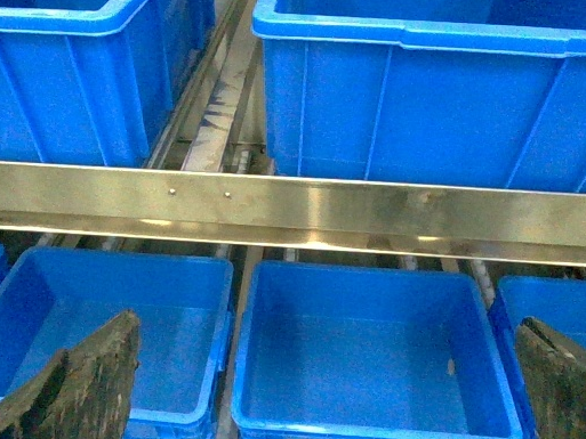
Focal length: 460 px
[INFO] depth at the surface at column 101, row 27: 14.4 inches
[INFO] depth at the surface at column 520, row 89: 15.1 inches
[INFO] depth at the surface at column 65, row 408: 2.7 inches
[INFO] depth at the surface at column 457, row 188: 15.0 inches
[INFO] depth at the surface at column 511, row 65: 14.6 inches
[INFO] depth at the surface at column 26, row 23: 14.3 inches
